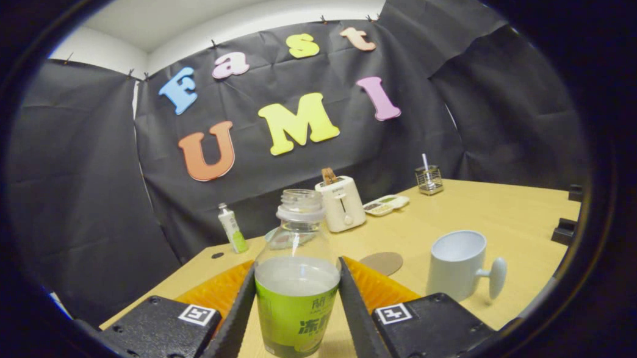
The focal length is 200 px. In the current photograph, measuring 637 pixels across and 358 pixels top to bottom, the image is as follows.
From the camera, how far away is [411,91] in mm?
955

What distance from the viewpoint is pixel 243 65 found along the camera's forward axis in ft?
2.882

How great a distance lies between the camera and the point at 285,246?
0.113 meters

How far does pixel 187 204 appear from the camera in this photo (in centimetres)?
78.0

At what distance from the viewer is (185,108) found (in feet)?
2.710

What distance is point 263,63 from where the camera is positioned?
89.1cm

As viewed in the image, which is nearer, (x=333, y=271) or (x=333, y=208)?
(x=333, y=271)

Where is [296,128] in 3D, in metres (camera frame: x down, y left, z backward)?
(-0.273, 0.098, -0.891)

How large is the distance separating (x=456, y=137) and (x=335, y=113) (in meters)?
0.772

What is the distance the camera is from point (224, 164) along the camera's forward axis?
843mm

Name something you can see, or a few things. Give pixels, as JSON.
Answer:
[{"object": "cup", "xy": [457, 264]}]

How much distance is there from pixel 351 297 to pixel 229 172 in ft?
2.870

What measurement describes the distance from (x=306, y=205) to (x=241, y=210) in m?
0.809

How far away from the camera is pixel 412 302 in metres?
0.066

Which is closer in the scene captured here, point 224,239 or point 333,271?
point 333,271

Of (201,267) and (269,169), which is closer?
(201,267)

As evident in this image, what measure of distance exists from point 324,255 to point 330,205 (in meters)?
0.474

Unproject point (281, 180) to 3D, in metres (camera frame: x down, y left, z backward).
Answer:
(0.006, 0.164, -0.867)
